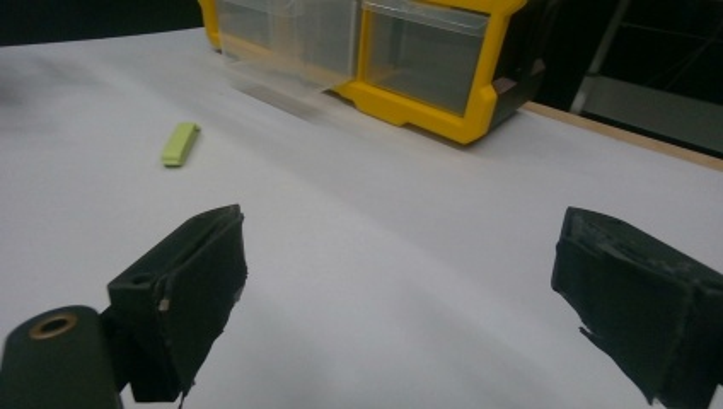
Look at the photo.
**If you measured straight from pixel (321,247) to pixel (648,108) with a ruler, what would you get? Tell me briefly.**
1816 mm

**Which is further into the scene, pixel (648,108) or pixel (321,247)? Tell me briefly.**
Pixel (648,108) is the more distant one.

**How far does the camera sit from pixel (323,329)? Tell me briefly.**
Somewhere near 169 mm.

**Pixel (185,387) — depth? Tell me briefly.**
Depth: 66 mm.

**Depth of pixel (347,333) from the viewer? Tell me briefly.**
The camera is 168 mm from pixel (347,333).

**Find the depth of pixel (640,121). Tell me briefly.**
1542 mm from the camera.

